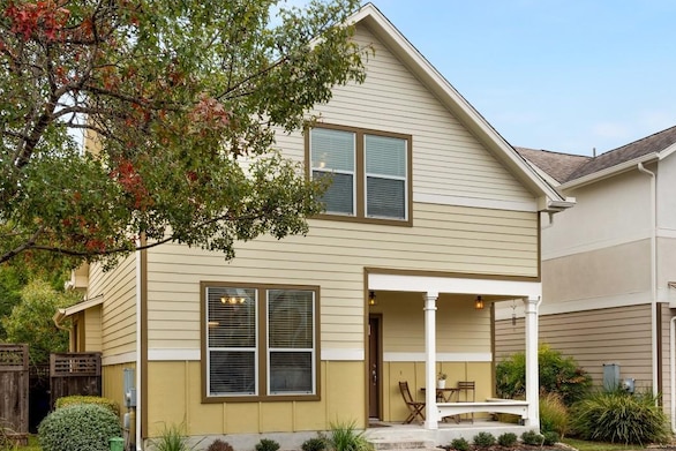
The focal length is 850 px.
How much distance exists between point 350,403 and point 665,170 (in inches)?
342

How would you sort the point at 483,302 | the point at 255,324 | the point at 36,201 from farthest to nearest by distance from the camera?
the point at 483,302 → the point at 255,324 → the point at 36,201

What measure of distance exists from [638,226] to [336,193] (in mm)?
7321

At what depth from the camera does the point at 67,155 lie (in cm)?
947

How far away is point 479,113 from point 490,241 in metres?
2.49

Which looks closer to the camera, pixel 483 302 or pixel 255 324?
pixel 255 324

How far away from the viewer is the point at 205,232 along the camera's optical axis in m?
10.2

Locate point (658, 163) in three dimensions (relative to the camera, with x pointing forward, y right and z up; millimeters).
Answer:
(18038, 6832, 1330)

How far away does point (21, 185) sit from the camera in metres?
8.02

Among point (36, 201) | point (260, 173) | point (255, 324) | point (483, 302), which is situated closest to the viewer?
point (36, 201)

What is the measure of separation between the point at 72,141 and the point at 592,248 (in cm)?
1365

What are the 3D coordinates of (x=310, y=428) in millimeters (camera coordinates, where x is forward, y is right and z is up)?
(14485, -464, -3478)

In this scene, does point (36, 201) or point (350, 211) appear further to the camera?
point (350, 211)

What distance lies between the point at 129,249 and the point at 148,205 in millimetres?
1164

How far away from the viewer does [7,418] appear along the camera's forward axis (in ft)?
49.7

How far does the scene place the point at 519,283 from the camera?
16542 millimetres

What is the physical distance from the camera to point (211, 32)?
8.51 m

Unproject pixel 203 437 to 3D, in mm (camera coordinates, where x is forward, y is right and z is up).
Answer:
(13597, -2161, -3412)

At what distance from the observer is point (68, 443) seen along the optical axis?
12967mm

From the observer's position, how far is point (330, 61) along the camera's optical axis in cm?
916

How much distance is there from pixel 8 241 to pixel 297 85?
14.1 ft

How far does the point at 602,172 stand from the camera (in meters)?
19.1

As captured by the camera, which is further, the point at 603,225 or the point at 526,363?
the point at 603,225
